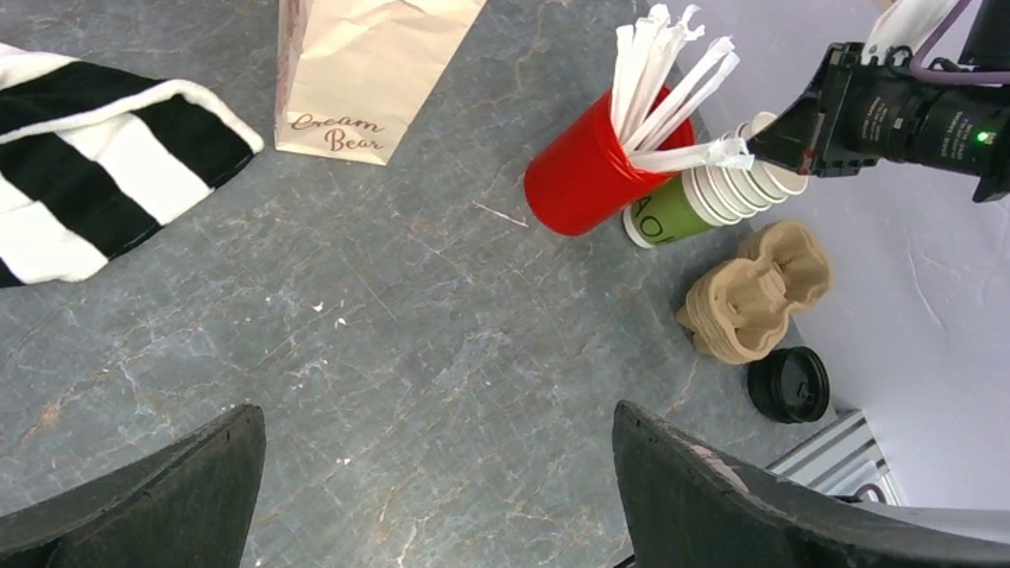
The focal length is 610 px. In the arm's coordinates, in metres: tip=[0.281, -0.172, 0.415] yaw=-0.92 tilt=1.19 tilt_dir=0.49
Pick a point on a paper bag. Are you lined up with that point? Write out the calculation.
Paper bag: at (366, 49)
Going straight down, the gripper lands at: (267, 479)
Offset right in the picture ≈ 0.033 m
Offset up in the picture ≈ 0.309 m
Picture right, in the arm's axes = (cos(yaw), sin(yaw)) = (cos(-0.92), sin(-0.92)) = (0.606, -0.796)
Picture up, in the arm's axes = (-sin(yaw), cos(yaw)) = (0.796, 0.606)
Move = offset right × picture right + offset up × picture up = 0.033 × (0.606, -0.796) + 0.309 × (0.796, 0.606) = (0.266, 0.161) m
New position = tip + move = (0.281, -0.172) + (0.266, 0.161) = (0.547, -0.011) m
Distance to move = √(0.266² + 0.161²) = 0.311 m
Lined up (within 0.02 m)? 0.311 ≥ 0.02, so no
